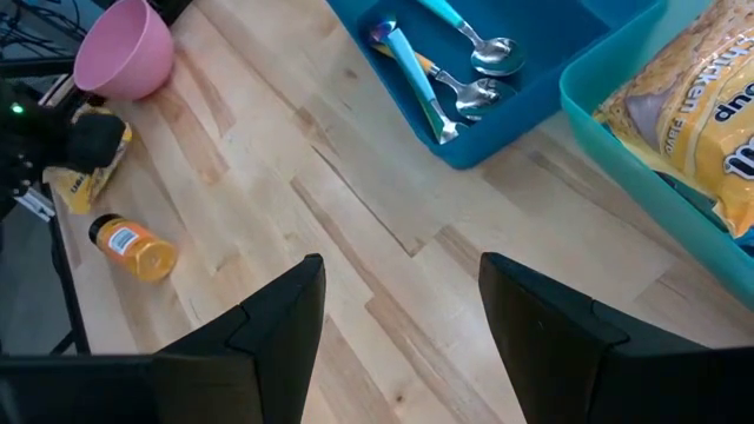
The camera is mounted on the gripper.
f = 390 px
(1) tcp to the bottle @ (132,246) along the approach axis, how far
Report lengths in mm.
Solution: around 271 mm
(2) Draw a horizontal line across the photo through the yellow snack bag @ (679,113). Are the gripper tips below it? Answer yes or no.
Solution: yes
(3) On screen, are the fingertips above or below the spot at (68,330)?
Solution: above
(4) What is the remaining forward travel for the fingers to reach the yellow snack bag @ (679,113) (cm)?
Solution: around 10.8 cm
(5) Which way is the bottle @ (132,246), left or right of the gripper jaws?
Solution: left
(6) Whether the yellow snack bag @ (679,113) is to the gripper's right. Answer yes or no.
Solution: yes
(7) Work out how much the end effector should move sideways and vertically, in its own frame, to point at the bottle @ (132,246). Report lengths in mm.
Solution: 270 mm left / 124 mm down
